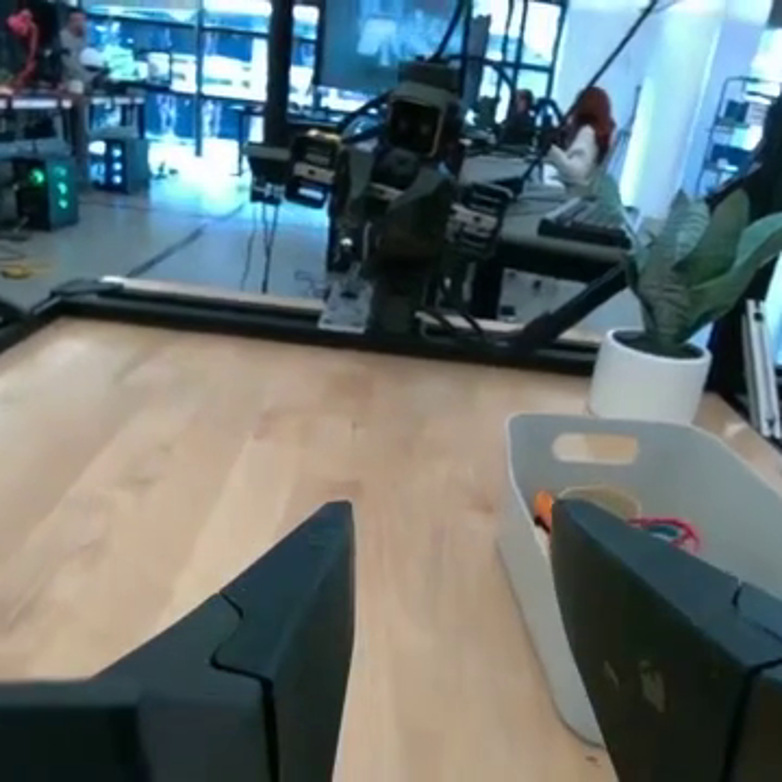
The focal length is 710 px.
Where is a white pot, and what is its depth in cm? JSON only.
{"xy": [646, 387], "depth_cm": 62.2}
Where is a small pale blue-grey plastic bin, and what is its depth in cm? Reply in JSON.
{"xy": [689, 478], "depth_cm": 45.9}
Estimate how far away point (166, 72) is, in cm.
464.8
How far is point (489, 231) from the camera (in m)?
0.571
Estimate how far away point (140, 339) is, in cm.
70.6
